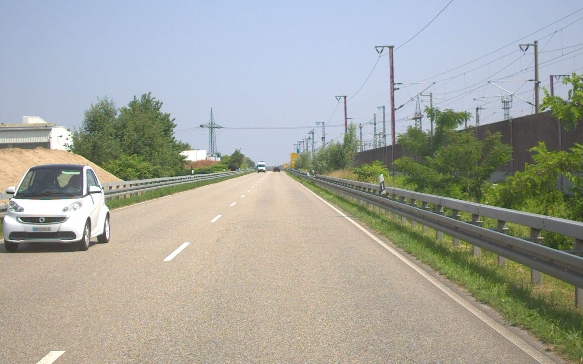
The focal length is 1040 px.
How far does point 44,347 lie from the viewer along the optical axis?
28.4 feet

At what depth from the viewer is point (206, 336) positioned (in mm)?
9252

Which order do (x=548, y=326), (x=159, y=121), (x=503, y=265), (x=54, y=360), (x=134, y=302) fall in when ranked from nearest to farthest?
(x=54, y=360)
(x=548, y=326)
(x=134, y=302)
(x=503, y=265)
(x=159, y=121)

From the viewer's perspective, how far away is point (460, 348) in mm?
8779

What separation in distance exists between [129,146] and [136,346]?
65.2 meters

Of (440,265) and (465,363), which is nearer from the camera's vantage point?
(465,363)

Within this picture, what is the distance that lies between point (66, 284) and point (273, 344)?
16.9 ft

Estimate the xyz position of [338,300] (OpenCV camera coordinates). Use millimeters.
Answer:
(550, 1380, 11824)

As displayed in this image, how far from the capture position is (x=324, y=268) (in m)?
15.3

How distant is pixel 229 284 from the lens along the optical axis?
13152 millimetres

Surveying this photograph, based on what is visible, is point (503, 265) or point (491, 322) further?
point (503, 265)

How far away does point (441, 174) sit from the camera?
3777 cm

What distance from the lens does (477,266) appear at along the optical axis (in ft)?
47.5

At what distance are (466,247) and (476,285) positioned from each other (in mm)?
6072

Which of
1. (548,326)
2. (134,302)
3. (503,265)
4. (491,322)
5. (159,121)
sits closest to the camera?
(548,326)

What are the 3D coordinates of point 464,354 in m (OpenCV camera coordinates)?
(1.44, 1.44, 8.57)

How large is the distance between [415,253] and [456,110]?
984 inches

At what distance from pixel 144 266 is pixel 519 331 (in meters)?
7.28

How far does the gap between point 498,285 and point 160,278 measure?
4558 mm

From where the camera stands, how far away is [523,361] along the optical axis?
831 centimetres

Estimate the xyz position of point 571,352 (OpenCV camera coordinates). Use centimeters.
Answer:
(227, 139, 839)

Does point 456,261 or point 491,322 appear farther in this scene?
point 456,261

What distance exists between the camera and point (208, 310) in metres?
10.9
